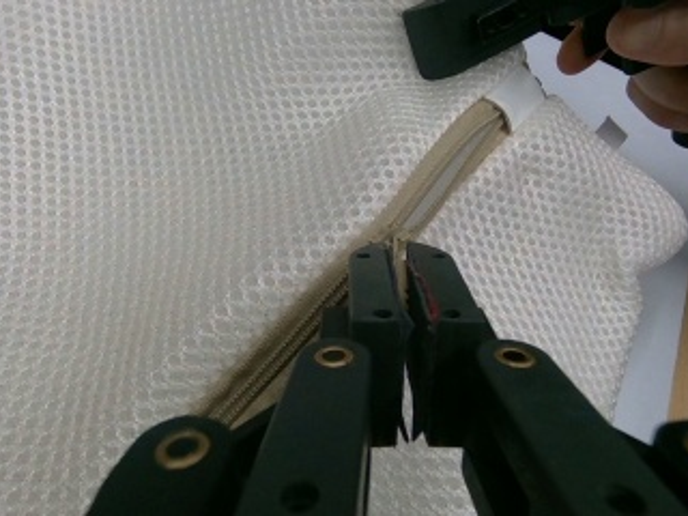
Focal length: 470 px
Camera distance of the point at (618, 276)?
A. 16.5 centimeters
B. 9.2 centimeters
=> A
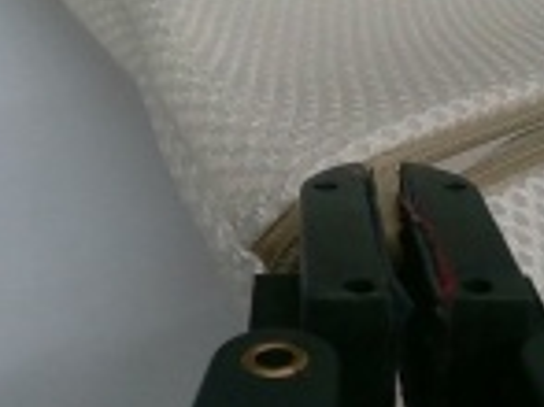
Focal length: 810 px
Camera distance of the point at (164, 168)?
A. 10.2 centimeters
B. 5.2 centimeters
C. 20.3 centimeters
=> C
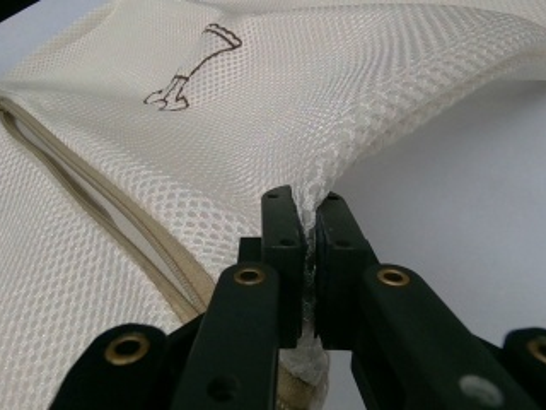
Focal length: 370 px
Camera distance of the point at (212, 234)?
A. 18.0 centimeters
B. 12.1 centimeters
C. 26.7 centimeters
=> B
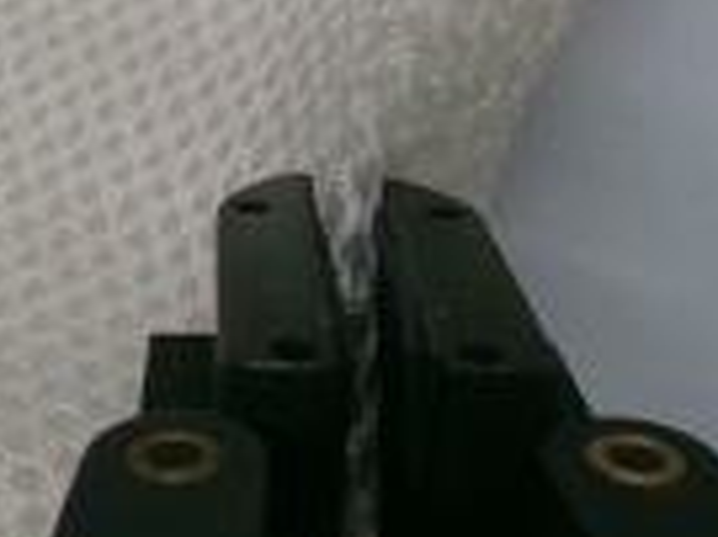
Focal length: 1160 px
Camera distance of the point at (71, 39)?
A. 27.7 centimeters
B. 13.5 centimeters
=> B
